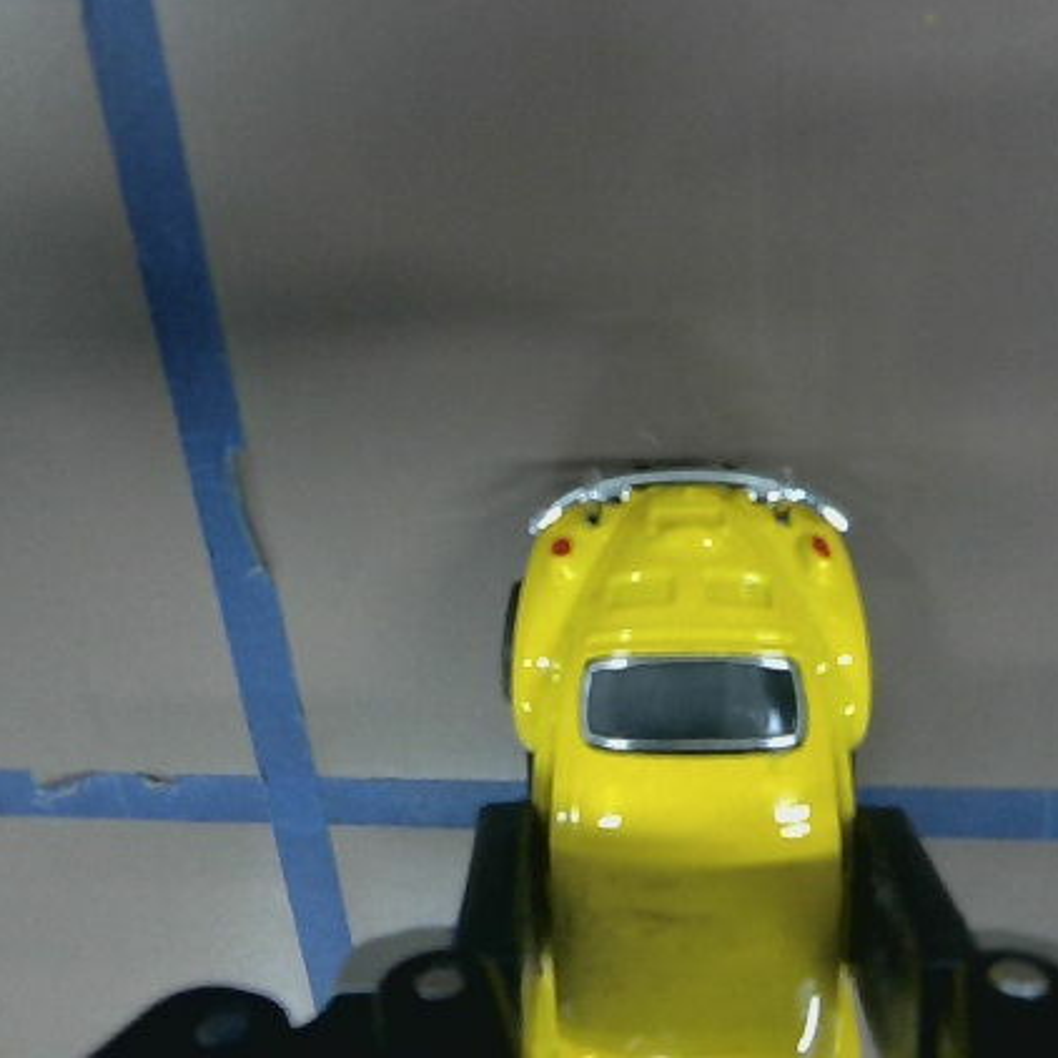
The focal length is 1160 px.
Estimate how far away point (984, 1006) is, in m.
0.105
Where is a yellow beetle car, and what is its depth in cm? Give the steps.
Location: (683, 645)
Opposite edges: (530, 763), (851, 763)
Span in pixels = 851 − 530 = 321 px
Physical span ≈ 3.9 cm
Depth = focal length × physical span ÷ span in pixels = 1160 × 3.9 ÷ 321 = 14.1 cm
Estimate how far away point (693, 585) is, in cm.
14.3
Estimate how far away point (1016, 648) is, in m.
0.171
